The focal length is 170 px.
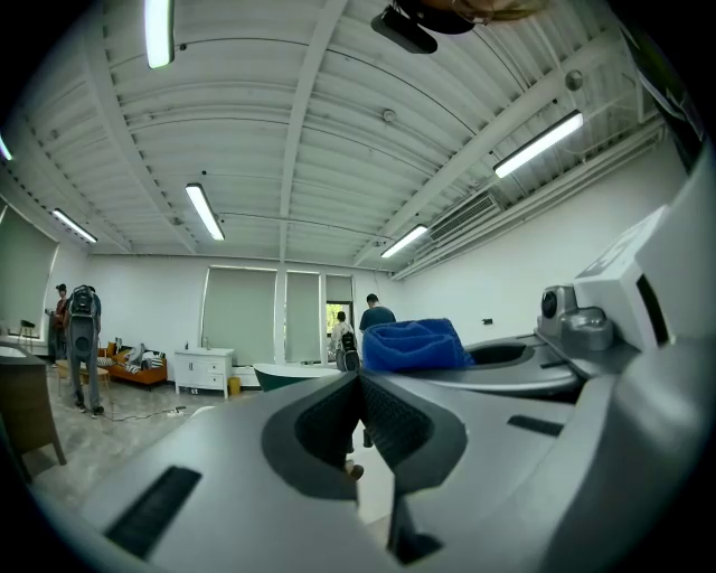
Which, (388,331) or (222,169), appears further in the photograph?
(222,169)

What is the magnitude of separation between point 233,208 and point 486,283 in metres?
4.494

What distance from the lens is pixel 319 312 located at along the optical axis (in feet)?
12.964

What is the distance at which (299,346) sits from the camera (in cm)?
357.5

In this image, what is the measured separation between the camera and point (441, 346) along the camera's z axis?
3.74 inches

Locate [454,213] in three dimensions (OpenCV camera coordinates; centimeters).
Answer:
(165.8, -127.6, 251.1)

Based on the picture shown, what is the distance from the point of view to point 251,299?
3.304m

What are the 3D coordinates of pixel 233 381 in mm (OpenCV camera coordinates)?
(-2259, 1699, 2457)

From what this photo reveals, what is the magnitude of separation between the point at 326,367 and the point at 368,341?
4.009m

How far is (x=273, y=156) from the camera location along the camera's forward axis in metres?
1.451

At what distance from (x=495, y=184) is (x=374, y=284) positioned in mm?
3499

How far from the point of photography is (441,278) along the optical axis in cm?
375.5

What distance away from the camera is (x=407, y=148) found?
4.965ft

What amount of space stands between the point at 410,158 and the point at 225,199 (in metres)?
2.490

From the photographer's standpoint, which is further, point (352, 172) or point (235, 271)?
point (235, 271)

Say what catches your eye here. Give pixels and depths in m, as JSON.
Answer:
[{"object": "cloth", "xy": [412, 345], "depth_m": 0.106}]

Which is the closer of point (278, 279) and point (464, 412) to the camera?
point (464, 412)

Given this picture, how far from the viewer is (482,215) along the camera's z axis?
7.381ft
